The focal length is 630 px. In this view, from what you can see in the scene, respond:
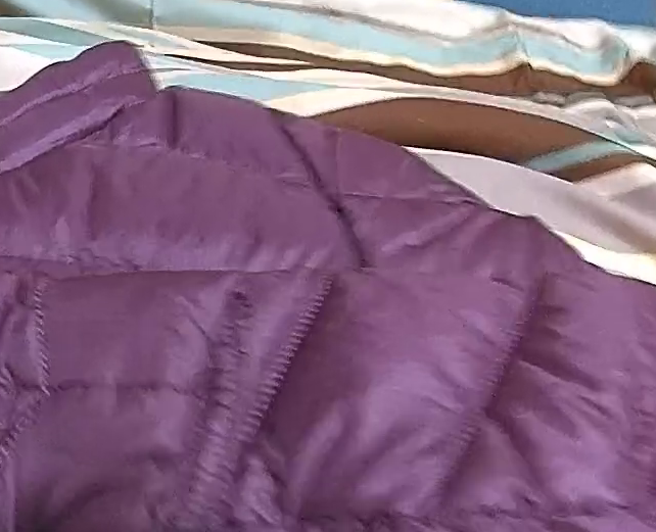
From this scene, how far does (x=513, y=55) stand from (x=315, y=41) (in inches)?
9.82

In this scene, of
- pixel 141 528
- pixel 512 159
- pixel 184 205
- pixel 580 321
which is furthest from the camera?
pixel 512 159

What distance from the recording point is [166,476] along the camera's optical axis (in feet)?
0.39

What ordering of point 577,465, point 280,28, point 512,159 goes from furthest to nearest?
point 280,28, point 512,159, point 577,465

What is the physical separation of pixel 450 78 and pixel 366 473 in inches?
25.89

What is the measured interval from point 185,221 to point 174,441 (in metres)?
0.07

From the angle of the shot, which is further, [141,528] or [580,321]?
[580,321]

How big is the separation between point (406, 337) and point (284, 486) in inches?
1.92

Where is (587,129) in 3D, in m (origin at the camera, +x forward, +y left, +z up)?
(0.306, -0.138, 0.076)

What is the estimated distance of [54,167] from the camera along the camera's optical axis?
0.635ft

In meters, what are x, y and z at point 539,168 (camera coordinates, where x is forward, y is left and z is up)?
(0.294, -0.104, 0.050)

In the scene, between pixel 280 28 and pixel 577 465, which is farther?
pixel 280 28

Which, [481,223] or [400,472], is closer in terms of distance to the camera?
[400,472]

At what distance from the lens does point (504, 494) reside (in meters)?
0.13

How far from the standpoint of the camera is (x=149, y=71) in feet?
0.83

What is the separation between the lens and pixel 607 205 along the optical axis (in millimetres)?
270

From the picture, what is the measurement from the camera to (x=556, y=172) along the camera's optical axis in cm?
29.2

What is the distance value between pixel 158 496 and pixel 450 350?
0.08 meters

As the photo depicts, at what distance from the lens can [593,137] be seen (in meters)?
0.30

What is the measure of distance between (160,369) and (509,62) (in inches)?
28.01

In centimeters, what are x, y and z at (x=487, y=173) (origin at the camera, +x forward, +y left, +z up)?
(27.9, -7.4, 4.4)

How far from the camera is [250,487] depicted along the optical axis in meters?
0.12

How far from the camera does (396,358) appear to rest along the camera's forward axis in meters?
0.15
